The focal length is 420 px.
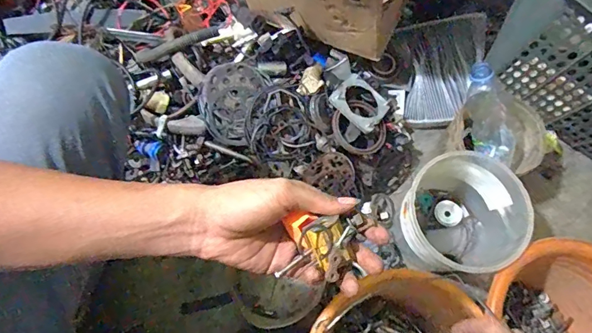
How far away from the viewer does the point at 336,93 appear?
67.9 cm

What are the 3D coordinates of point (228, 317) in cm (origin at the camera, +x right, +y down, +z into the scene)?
(-10.9, 24.1, 69.0)

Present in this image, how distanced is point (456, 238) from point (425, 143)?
18.5 centimetres

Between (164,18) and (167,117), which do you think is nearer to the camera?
(167,117)

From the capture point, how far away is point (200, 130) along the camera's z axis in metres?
0.686

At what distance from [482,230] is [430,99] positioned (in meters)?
0.253

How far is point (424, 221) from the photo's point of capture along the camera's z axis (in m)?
0.726

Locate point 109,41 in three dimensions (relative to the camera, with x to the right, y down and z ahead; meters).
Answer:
(-0.334, -0.225, 0.759)

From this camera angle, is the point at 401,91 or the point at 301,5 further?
the point at 401,91

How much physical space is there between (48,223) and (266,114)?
0.400 m

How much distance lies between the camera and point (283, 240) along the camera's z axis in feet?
1.203

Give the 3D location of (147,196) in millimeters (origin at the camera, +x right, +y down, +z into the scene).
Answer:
(-118, 24, 339)

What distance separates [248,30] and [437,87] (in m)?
0.372

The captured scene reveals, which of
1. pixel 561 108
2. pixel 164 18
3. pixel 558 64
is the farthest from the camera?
pixel 164 18

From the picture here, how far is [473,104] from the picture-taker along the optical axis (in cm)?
68.9

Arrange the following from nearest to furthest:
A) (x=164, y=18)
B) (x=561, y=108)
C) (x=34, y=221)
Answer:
(x=34, y=221)
(x=561, y=108)
(x=164, y=18)

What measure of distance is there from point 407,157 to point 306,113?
0.637 feet

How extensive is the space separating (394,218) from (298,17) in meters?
0.385

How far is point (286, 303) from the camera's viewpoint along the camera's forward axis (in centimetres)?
70.1

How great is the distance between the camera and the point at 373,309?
0.634 meters

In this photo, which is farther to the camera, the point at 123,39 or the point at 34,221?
the point at 123,39

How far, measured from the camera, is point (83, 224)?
32.5 cm

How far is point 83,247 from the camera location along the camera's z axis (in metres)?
0.330
